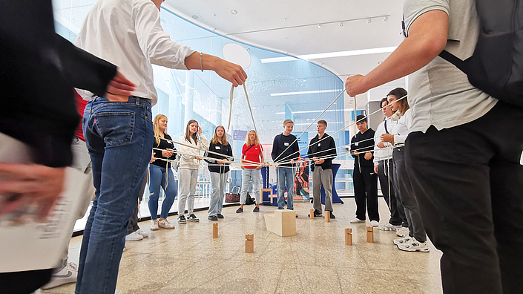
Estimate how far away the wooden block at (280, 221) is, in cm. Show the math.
Edge pixels: (264, 222), (295, 222)
Real size ≈ 29.4 cm
Apparent size = 295 - 264 = 31 px
Focal length ≈ 260 px
Distance from the camera = focal length · real size / apparent size = 260 · 29.4 / 31 = 246.6 cm
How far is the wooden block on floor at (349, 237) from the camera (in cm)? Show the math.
Edge pixels: (348, 227), (348, 245)
Real size ≈ 14.5 cm
Apparent size = 245 - 227 = 18 px
Distance from the camera = focal length · real size / apparent size = 260 · 14.5 / 18 = 209.4 cm
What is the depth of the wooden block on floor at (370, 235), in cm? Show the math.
Edge pixels: (369, 226), (370, 242)
Real size ≈ 14.2 cm
Apparent size = √((370 - 369)² + (242 - 226)²) = 16 px
Distance from the camera = focal length · real size / apparent size = 260 · 14.2 / 16 = 230.8 cm
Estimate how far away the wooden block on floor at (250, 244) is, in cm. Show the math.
Edge pixels: (249, 233), (249, 253)
Real size ≈ 14.3 cm
Apparent size = 253 - 233 = 20 px
Distance from the camera = focal length · real size / apparent size = 260 · 14.3 / 20 = 185.9 cm
